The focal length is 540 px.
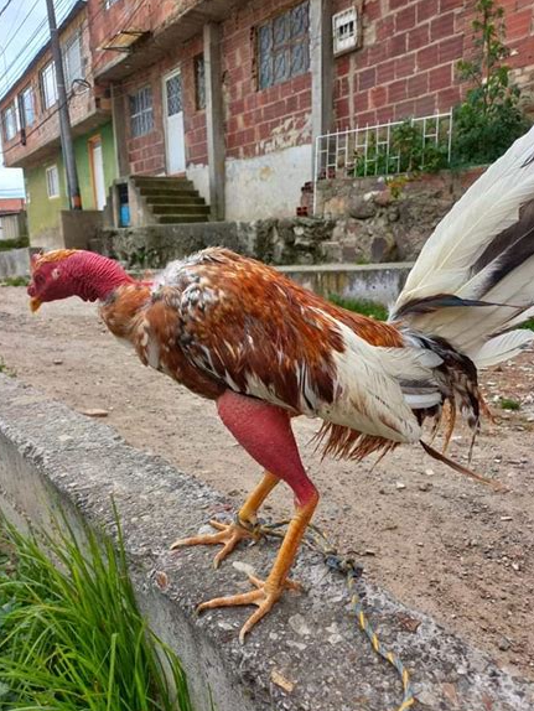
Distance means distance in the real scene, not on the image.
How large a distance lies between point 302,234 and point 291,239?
0.90 ft

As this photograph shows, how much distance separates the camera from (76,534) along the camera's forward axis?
6.43ft

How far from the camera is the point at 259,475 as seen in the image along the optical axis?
308cm

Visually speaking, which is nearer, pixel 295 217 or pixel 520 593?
pixel 520 593

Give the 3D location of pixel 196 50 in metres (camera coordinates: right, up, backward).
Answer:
(-1.54, 6.63, -11.69)

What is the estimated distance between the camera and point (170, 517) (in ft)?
5.87

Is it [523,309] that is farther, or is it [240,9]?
[240,9]

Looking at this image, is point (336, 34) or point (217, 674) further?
point (336, 34)

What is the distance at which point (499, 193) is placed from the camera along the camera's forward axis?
1.31 metres

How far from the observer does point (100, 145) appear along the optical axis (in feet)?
56.4

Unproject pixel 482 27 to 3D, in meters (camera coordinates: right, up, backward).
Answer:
(2.60, 3.95, -6.53)

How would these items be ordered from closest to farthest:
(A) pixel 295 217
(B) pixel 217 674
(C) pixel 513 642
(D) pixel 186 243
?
1. (B) pixel 217 674
2. (C) pixel 513 642
3. (A) pixel 295 217
4. (D) pixel 186 243

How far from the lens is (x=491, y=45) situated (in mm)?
6485

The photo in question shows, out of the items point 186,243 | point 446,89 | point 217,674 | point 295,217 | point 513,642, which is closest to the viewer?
point 217,674

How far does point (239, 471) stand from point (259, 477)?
141 millimetres

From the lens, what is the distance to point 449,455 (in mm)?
3186

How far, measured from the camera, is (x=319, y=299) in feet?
4.90

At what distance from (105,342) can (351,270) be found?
315 cm

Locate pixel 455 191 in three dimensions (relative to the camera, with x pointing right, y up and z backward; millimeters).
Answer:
(2300, 2005, -6600)

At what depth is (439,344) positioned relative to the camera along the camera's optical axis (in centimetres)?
146

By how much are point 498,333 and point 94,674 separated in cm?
143

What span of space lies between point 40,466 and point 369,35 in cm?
829

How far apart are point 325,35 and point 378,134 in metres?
1.97
